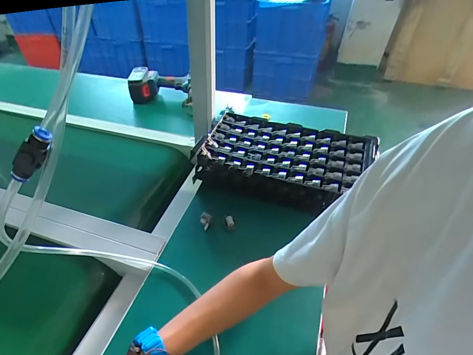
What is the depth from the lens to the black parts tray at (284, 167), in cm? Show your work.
Opposite edges: (194, 146), (359, 177)
True size parallel to the image plane ≈ 36.7 cm
Size in pixels = √((359 − 194)² + (177 − 146)²) = 168 px
Focal length ≈ 290 px
Distance = focal length × true size ÷ size in pixels = 290 × 36.7 ÷ 168 = 63.4 cm
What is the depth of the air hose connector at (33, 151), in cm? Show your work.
Opposite edges: (45, 129), (17, 181)
True size parallel to the image plane ≈ 4.8 cm
Size in pixels = √((45 − 17)² + (181 − 129)²) = 59 px
Distance = focal length × true size ÷ size in pixels = 290 × 4.8 ÷ 59 = 23.6 cm
